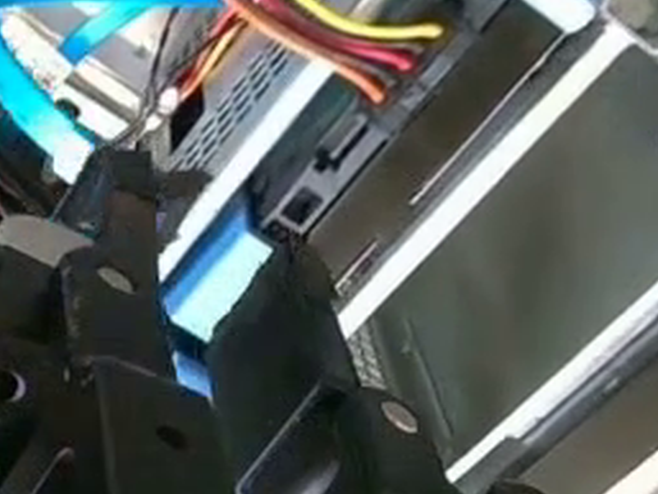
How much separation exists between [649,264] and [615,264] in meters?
0.013

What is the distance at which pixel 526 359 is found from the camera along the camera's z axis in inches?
10.83

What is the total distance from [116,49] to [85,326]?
0.249m

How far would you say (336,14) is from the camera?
0.192 m

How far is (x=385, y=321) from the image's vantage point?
0.334 metres

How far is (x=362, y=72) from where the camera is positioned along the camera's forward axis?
19.4 centimetres

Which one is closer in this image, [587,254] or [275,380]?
[275,380]

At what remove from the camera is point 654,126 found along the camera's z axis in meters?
0.276

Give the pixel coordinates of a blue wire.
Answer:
[11, 75]

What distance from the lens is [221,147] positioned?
0.734ft

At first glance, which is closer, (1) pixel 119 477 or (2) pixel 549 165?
(1) pixel 119 477

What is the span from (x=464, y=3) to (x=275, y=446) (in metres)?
0.102

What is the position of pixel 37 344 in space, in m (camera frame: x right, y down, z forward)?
(-0.031, 0.010, 0.105)

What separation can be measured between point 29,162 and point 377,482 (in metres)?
0.205

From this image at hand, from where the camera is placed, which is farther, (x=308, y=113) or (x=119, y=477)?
(x=308, y=113)

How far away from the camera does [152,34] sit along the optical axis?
33.4 cm

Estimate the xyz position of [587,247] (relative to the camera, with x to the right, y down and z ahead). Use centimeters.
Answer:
(6.4, 0.1, 27.6)

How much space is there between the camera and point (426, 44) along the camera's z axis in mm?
192
